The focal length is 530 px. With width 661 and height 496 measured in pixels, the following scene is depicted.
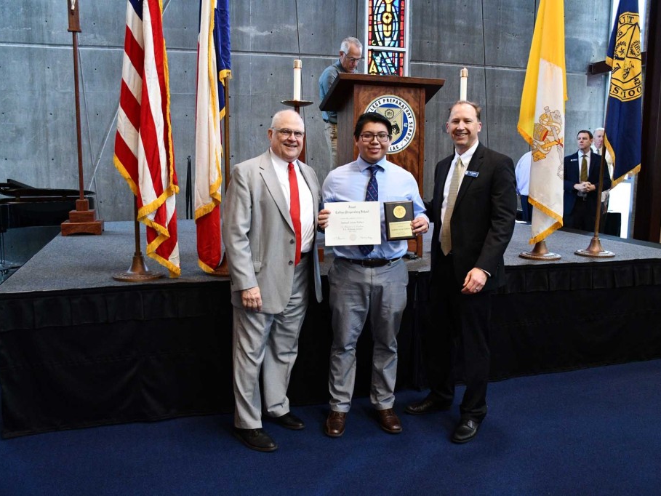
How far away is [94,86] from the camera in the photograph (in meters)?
7.21

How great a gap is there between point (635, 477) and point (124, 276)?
8.91 feet

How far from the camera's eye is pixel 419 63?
791 centimetres

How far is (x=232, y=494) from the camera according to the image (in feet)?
6.96

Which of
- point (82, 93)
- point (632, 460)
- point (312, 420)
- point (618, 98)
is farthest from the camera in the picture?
point (82, 93)

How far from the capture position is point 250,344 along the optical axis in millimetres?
2469

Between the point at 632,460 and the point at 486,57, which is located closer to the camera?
the point at 632,460

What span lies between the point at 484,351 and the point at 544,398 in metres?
0.83

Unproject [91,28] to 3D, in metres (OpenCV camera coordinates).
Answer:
(-3.19, -2.92, 7.11)

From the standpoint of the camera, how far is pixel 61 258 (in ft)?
12.2

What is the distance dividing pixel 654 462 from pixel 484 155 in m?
1.59

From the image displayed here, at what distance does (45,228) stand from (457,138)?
6.19 metres

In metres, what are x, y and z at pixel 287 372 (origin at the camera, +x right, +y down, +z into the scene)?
(-0.21, 0.63, 2.64)

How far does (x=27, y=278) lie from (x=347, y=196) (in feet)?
6.04

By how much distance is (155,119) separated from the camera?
2.90 m

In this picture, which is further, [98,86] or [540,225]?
[98,86]

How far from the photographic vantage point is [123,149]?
116 inches

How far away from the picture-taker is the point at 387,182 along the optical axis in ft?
8.23

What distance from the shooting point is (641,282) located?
356 cm

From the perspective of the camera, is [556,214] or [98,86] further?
[98,86]

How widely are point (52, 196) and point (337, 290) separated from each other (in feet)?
14.9

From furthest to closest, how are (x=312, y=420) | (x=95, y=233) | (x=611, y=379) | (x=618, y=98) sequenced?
1. (x=95, y=233)
2. (x=618, y=98)
3. (x=611, y=379)
4. (x=312, y=420)

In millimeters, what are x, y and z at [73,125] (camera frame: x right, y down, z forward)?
(-3478, -1657, 7216)
